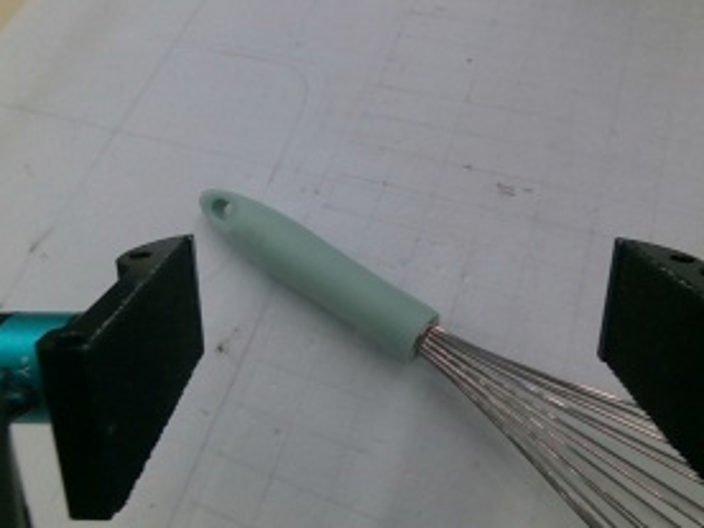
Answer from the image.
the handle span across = 2.3 centimeters
